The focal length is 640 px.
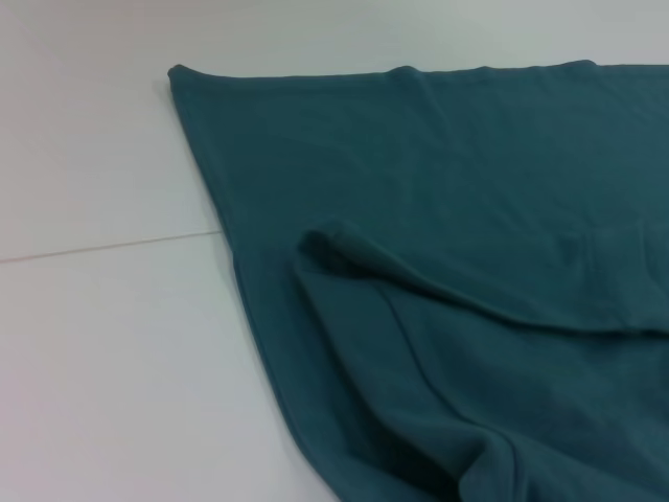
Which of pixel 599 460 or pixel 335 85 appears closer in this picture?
pixel 599 460

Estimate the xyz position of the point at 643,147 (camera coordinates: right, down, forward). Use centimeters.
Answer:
(23.2, -7.9, 47.4)

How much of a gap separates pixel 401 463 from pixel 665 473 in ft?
0.34

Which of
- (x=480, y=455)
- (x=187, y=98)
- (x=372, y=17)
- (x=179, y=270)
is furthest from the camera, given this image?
(x=372, y=17)

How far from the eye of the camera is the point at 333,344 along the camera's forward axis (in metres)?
0.28

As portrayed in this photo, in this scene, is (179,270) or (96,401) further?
(179,270)

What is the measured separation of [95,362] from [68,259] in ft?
0.23

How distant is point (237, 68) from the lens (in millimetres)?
503

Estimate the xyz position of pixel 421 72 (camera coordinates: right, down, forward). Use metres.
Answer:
(0.078, -0.153, 0.533)

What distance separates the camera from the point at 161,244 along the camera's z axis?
1.071 feet

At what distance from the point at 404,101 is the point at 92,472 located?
35.4 cm

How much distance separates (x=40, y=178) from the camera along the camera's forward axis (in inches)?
14.05

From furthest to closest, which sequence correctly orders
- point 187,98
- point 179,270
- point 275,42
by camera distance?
point 275,42, point 187,98, point 179,270

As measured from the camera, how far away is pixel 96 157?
38.1 centimetres

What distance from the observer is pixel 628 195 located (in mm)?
417

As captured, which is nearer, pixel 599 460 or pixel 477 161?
pixel 599 460

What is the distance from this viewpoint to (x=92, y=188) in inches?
14.02

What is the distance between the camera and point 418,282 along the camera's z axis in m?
0.32

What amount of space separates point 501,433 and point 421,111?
0.29 metres

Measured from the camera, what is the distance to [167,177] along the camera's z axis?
374 mm

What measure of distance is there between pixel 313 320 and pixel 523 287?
0.12m

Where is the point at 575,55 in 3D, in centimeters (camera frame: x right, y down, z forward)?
(23.7, -19.1, 61.6)

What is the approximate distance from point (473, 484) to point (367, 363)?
66 mm
